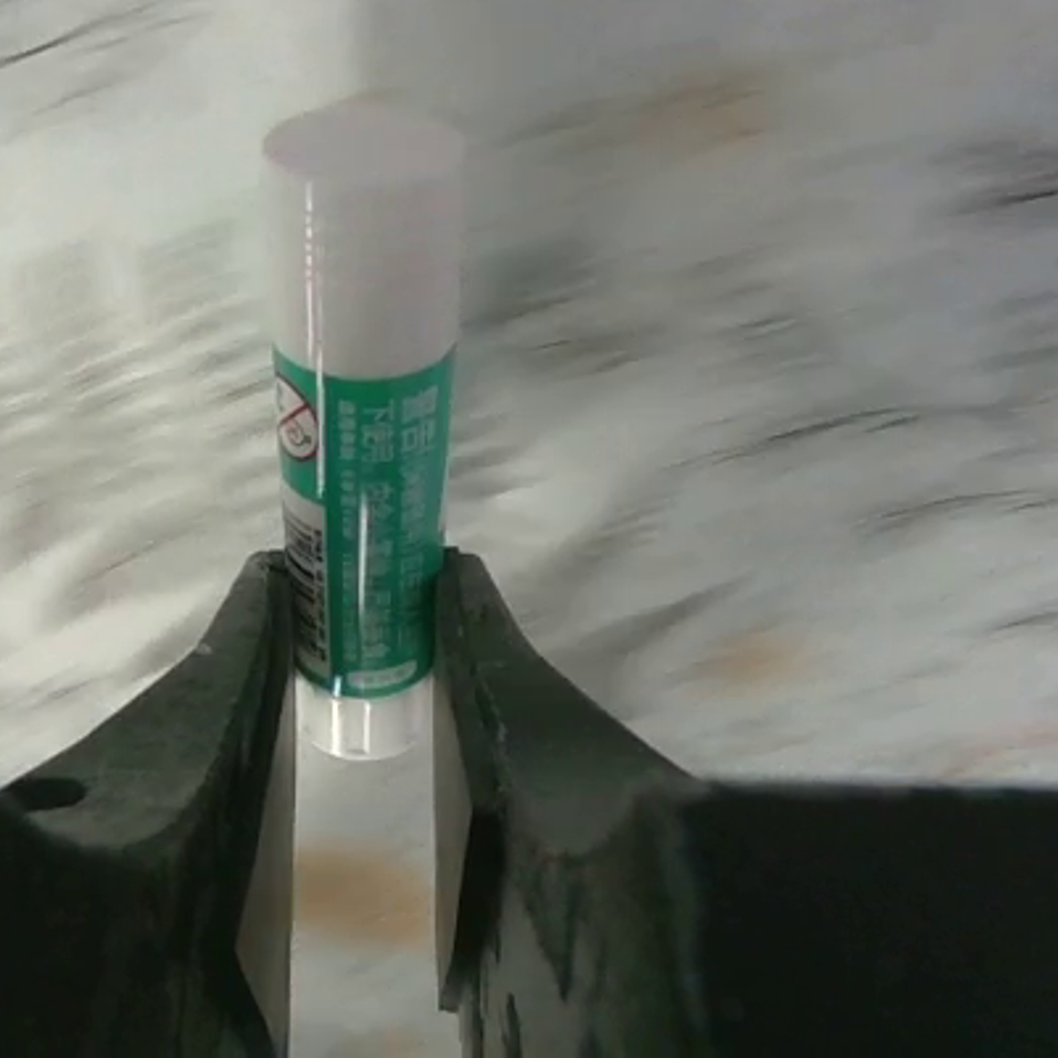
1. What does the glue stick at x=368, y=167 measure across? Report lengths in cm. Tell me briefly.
Probably around 1.7 centimeters.
